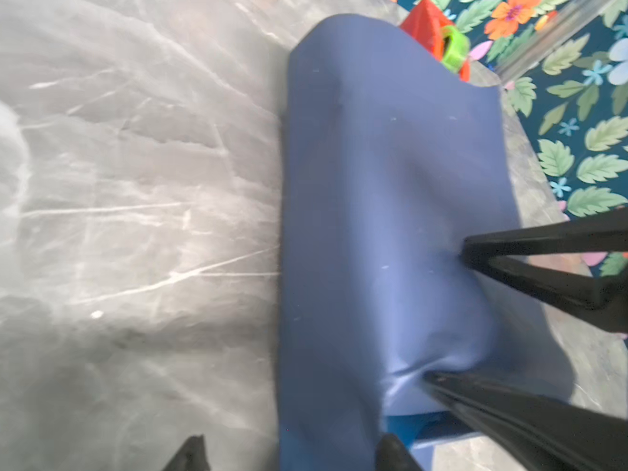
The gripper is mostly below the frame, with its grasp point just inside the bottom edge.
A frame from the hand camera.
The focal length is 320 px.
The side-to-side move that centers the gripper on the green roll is 14.9 centimeters to the right.
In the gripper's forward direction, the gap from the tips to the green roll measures 27.4 centimeters.
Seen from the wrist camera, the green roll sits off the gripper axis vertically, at 12.8 centimeters up.
